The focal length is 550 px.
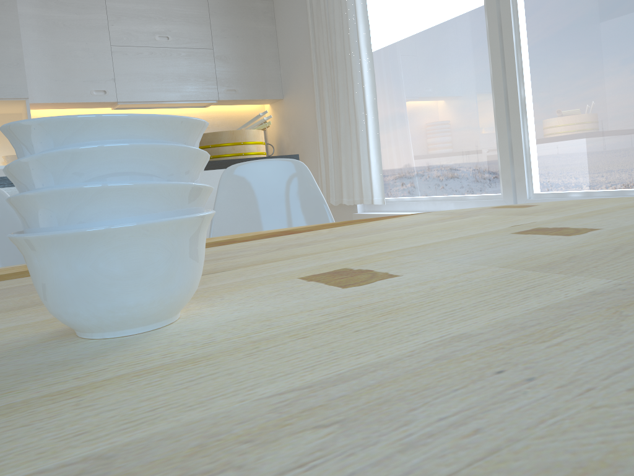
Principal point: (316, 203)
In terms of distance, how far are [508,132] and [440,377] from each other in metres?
2.82

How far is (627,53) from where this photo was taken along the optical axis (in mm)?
2338

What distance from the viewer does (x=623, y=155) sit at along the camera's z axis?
7.88 feet

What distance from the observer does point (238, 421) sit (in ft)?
0.76

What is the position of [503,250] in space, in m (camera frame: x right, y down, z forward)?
(0.21, 0.05, 0.60)

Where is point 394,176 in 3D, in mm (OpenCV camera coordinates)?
(534, -181, 3763)

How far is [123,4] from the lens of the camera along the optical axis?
162 inches

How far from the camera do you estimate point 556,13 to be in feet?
8.52

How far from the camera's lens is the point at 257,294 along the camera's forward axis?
50cm

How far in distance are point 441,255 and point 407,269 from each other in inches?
3.2

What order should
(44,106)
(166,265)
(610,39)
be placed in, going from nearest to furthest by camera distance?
(166,265) → (610,39) → (44,106)

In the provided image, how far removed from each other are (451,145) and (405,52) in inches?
28.0

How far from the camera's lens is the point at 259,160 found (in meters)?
1.65

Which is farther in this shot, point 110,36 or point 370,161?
point 110,36

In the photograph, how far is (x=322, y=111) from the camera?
13.7 feet

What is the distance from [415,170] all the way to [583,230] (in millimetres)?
2913

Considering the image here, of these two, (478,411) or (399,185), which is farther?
(399,185)

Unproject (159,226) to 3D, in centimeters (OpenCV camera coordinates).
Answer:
(-11, 2, 37)

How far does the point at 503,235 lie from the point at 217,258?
395 millimetres

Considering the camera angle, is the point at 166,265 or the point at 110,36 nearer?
the point at 166,265

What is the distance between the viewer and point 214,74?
4.48 meters

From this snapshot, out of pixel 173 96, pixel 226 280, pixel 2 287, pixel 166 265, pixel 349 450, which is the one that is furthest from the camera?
pixel 173 96

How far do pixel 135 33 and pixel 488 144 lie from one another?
276 centimetres
